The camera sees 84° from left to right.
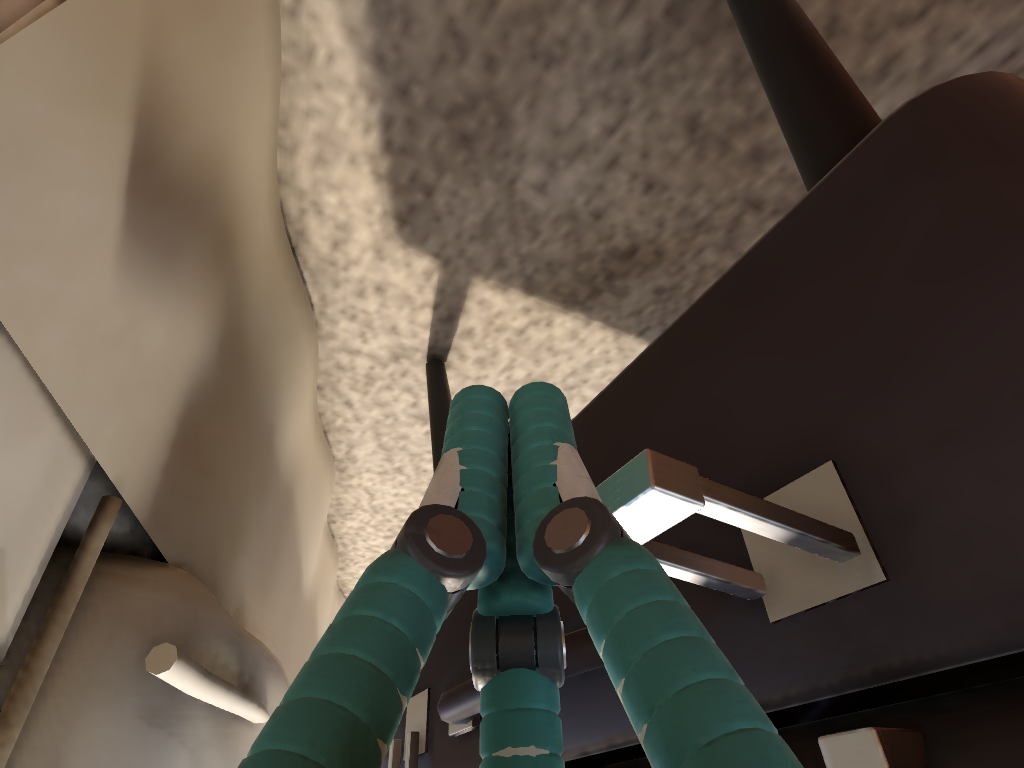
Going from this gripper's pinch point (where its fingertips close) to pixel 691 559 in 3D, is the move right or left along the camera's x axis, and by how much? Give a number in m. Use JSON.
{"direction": "right", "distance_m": 0.046}

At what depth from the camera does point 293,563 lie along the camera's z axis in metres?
0.61

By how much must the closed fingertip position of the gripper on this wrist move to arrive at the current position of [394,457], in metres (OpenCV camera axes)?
(-0.158, 0.085, 0.639)

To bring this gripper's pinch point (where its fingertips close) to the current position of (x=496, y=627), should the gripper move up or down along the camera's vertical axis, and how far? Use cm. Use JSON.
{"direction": "down", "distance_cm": 2.9}

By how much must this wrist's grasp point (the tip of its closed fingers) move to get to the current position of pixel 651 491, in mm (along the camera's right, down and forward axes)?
(28, 7, -18)

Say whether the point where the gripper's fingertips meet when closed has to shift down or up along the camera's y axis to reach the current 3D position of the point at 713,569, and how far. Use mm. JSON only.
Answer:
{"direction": "down", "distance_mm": 34}

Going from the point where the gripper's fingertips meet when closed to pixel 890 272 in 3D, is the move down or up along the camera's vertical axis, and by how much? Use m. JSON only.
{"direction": "up", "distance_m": 0.044}

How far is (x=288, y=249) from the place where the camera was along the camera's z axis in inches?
19.10

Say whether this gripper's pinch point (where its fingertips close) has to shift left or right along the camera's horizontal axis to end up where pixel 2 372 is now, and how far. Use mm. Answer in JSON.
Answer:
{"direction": "left", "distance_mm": 151}

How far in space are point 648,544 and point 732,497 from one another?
0.03 metres

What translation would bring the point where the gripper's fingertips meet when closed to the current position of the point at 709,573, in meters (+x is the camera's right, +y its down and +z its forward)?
(0.050, 0.034, 0.015)

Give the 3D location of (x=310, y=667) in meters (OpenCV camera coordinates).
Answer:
(-0.024, 0.034, 0.068)

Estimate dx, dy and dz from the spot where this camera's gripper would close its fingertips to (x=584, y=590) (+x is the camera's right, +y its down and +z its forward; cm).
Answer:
(1.1, 1.5, -4.9)

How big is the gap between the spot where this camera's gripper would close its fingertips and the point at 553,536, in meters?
0.04

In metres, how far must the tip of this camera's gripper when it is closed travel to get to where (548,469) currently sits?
0.03

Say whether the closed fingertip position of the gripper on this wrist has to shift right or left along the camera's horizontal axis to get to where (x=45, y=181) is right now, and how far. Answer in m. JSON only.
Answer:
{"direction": "left", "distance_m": 0.143}

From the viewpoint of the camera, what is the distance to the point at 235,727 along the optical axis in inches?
13.72

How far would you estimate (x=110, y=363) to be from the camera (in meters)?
0.22

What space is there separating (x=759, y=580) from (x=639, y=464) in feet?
0.21

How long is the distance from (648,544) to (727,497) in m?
0.03
